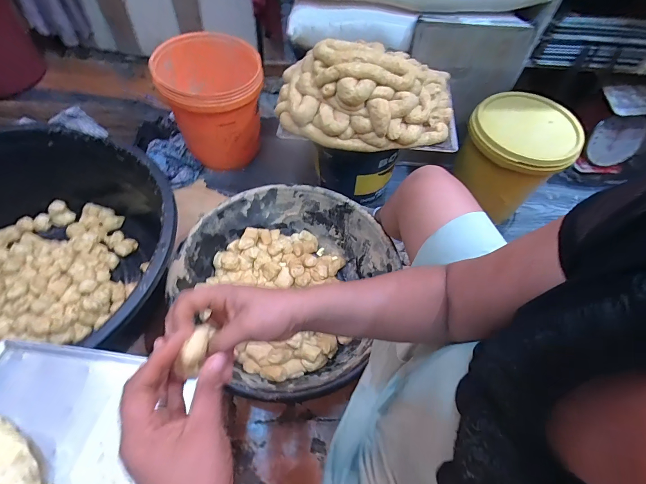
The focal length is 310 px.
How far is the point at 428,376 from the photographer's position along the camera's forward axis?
1.282 feet

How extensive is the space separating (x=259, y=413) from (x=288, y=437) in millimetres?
84

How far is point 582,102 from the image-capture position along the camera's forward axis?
0.992m

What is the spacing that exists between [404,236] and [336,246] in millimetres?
386

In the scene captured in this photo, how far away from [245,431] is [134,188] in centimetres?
70.8

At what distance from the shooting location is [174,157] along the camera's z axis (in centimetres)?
108.2

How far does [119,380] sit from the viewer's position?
479mm

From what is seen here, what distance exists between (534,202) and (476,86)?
44.4 centimetres

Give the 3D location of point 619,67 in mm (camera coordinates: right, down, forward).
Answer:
(881, -519, 925)

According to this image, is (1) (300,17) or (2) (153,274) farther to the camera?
(1) (300,17)

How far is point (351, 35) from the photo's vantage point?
0.938m

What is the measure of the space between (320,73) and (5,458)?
0.830 metres

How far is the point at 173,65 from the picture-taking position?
972 mm

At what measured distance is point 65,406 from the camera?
1.494 ft

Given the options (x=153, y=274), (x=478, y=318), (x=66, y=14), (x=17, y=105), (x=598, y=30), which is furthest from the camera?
(x=66, y=14)

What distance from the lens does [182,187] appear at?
105.4 centimetres

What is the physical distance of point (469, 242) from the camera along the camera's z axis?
1.609ft

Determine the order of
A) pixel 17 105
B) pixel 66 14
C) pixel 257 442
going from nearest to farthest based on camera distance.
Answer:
pixel 257 442 → pixel 17 105 → pixel 66 14

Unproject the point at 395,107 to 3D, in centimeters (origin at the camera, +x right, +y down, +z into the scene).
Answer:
(16.4, -30.6, 71.4)

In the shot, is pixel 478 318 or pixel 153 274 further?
pixel 153 274

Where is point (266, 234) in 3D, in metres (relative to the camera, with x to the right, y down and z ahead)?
(-0.169, -0.022, 0.942)

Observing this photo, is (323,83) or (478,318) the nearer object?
(478,318)

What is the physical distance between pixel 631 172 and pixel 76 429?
5.795ft
